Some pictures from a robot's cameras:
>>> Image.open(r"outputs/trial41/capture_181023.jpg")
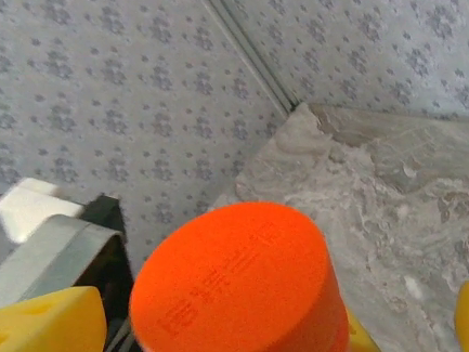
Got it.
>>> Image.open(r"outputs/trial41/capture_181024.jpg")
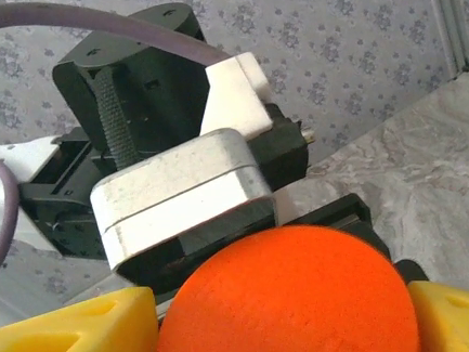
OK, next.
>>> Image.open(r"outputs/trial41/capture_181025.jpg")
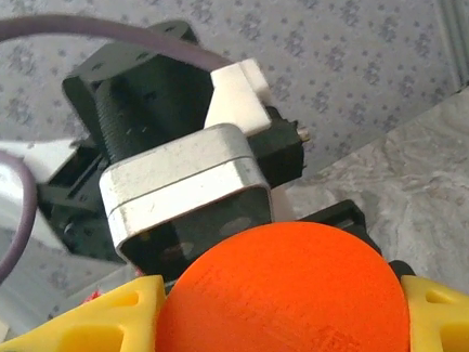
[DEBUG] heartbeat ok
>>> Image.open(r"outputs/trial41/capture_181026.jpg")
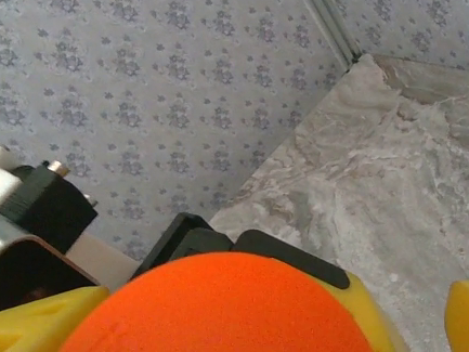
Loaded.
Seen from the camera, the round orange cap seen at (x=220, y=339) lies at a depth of 5.6 cm.
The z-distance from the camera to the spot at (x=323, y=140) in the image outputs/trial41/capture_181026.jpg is 74.1 cm.
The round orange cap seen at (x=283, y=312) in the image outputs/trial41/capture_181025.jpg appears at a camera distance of 7.6 cm.
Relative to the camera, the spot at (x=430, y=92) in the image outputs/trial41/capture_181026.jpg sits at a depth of 65.2 cm.
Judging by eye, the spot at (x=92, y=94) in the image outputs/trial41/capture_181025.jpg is 20.1 cm from the camera.
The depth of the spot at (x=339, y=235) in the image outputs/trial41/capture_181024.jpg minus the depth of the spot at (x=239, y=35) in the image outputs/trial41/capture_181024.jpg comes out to -62.2 cm.
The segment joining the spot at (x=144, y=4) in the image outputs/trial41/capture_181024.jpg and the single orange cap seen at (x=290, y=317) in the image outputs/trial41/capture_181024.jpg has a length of 66.7 cm.
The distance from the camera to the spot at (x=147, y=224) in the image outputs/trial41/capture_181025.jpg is 10.6 cm.
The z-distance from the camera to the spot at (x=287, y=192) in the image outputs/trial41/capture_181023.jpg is 72.1 cm.
